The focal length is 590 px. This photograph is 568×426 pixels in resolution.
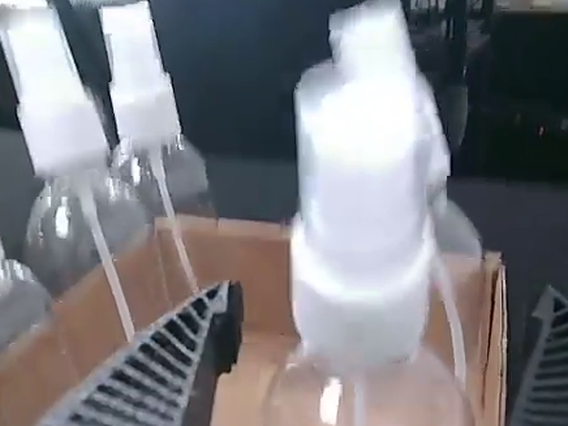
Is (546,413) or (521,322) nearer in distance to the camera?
(546,413)

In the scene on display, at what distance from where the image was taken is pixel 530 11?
1.493 m

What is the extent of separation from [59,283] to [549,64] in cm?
164.1

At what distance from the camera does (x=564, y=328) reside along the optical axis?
0.103 m

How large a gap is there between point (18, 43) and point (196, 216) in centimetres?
9.6

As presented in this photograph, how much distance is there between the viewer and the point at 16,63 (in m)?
0.165

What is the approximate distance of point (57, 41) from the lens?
0.550ft

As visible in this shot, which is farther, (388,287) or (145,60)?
(145,60)

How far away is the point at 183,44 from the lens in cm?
65.8

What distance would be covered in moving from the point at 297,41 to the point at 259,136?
0.412ft

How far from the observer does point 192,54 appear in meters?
0.661

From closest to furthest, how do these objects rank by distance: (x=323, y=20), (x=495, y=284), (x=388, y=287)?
(x=388, y=287) < (x=495, y=284) < (x=323, y=20)

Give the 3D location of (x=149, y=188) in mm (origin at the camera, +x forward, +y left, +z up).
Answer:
(220, 50, 9)

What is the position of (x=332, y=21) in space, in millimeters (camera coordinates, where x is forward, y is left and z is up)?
(602, -50, 197)

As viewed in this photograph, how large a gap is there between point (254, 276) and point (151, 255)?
0.166 feet

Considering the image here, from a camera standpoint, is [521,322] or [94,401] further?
[521,322]

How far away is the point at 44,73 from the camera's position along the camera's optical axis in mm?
166

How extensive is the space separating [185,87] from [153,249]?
0.497 m

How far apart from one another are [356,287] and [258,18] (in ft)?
1.825

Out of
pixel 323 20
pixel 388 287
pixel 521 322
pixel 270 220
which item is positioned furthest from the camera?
pixel 323 20

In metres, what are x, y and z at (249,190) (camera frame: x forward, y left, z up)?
(0.399, 0.023, 0.015)

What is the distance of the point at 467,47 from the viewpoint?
1.109 meters

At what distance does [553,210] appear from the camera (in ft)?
1.121
